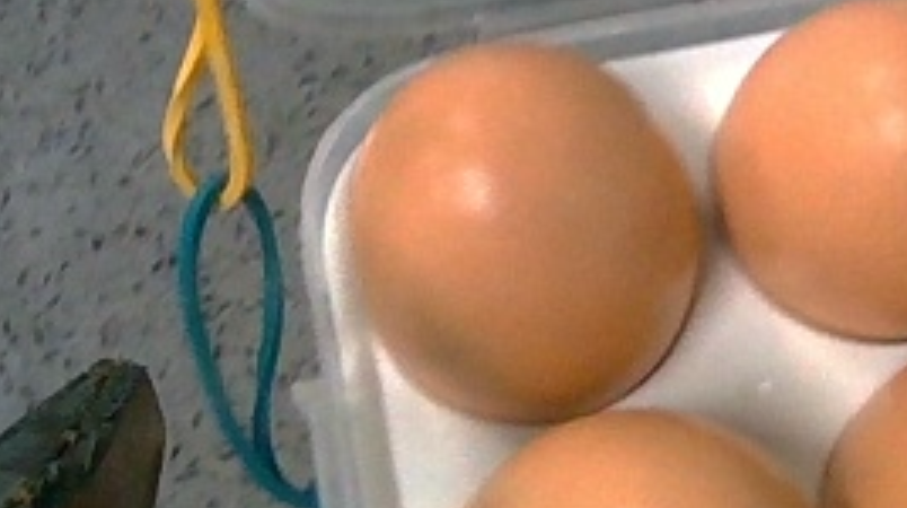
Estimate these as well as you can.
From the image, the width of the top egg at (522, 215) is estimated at 4.0 centimetres.
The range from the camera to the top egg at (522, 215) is 14.0 centimetres.
